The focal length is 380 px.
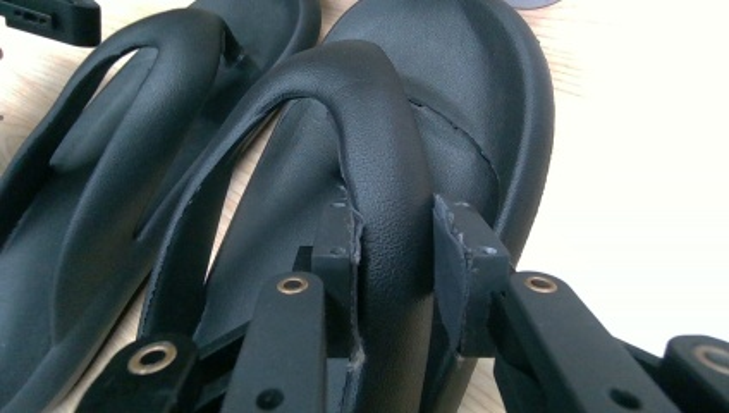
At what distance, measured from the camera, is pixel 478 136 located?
0.13 metres

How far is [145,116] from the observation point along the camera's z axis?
153 millimetres

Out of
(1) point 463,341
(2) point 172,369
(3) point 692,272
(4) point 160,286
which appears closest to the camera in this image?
(2) point 172,369

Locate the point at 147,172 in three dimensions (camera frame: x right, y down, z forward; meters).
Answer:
(-0.093, -0.014, 0.159)

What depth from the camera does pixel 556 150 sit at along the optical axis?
0.15 m

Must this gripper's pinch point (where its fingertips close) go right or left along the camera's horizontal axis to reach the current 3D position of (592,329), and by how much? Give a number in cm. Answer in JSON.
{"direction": "right", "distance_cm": 2.7}

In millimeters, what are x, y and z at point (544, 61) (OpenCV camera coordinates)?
(64, -52, 133)

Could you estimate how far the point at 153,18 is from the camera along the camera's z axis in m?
0.17

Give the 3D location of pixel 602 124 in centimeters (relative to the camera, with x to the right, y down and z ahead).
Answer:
(9.5, -3.2, 14.8)

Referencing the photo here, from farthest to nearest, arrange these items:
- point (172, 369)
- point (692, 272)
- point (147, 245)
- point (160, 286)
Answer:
point (147, 245) > point (160, 286) > point (692, 272) > point (172, 369)

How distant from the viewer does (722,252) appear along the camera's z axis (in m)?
0.12

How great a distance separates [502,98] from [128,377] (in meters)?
0.13

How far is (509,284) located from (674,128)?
120 millimetres

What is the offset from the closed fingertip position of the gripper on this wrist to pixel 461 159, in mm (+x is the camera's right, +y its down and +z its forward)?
(26, -23, 21)

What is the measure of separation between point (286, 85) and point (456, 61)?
7.3 centimetres

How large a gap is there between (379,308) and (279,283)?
27mm

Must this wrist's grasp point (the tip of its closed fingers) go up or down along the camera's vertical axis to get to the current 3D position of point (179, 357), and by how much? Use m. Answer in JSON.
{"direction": "down", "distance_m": 0.017}

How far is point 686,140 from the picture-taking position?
0.447 ft

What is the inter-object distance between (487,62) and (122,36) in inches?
6.39

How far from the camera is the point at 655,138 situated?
0.459 ft

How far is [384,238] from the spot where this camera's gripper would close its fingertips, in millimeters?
23

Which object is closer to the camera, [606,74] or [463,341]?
[463,341]

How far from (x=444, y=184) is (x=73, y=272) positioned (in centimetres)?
16.3

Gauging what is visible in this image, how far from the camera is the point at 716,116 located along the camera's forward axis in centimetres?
13.6

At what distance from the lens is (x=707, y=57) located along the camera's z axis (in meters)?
0.14

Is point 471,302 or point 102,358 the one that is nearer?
point 471,302

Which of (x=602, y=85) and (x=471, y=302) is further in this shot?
(x=602, y=85)
